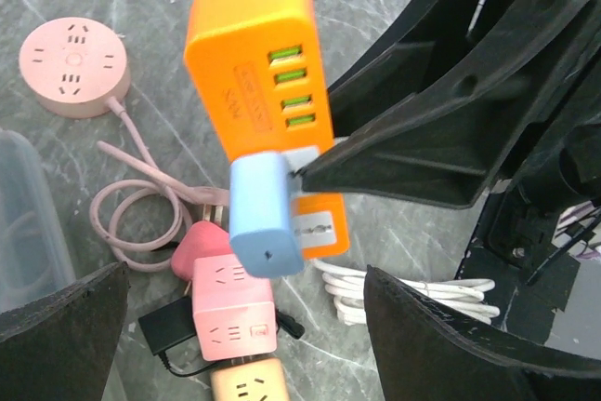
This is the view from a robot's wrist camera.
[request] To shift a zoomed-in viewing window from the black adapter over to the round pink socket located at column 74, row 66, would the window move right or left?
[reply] Left.
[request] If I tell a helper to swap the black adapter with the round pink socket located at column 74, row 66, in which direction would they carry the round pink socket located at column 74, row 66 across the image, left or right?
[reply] Right.
